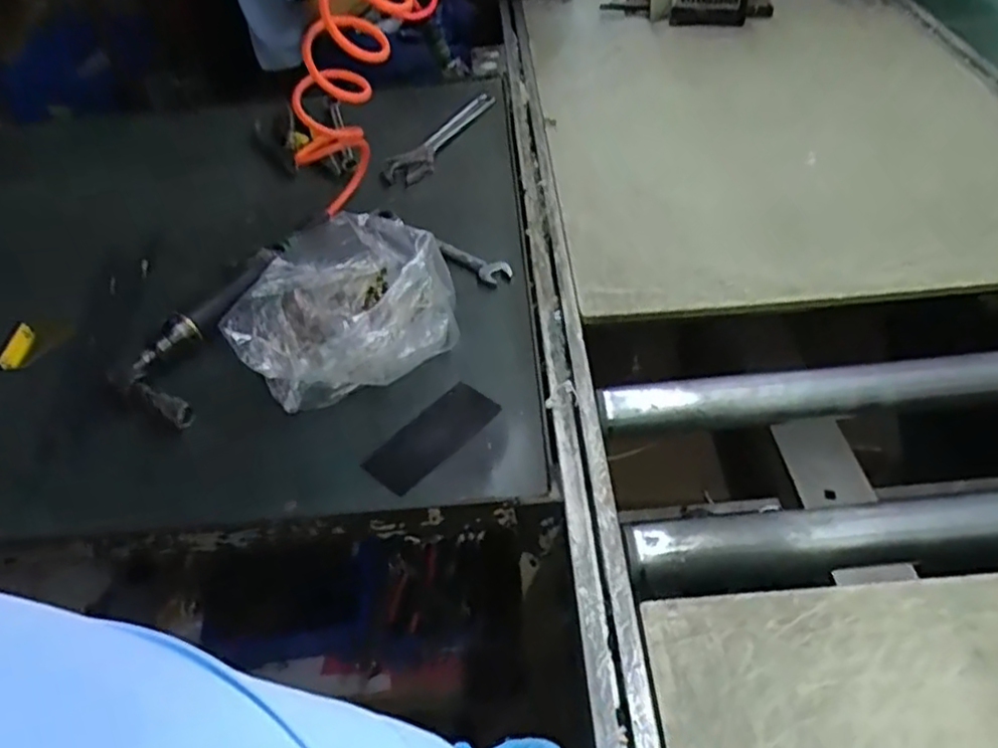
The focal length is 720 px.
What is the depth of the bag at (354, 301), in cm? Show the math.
Opposite edges: (240, 358), (444, 259)
Real size across the line of sight ≈ 20.9 cm
Apparent size = √((444 - 240)² + (358 - 259)²) = 227 px
Distance = focal length · real size / apparent size = 720 · 20.9 / 227 = 66.3 cm
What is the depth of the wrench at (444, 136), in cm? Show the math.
Opposite edges: (384, 181), (496, 100)
Real size across the line of sight ≈ 18.3 cm
Apparent size = √((496 - 384)² + (181 - 100)²) = 138 px
Distance = focal length · real size / apparent size = 720 · 18.3 / 138 = 95.5 cm
